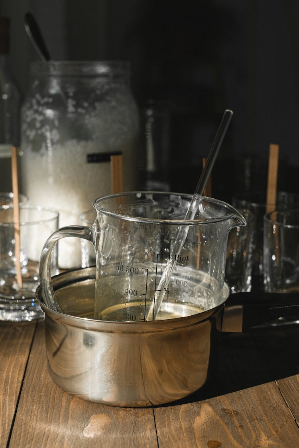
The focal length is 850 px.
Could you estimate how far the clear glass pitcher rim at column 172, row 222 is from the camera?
55.7 centimetres

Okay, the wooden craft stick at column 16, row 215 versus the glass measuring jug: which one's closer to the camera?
the glass measuring jug

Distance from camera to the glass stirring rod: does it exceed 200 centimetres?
no

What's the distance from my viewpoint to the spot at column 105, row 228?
59.8 centimetres

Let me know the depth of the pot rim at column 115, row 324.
56.1 centimetres

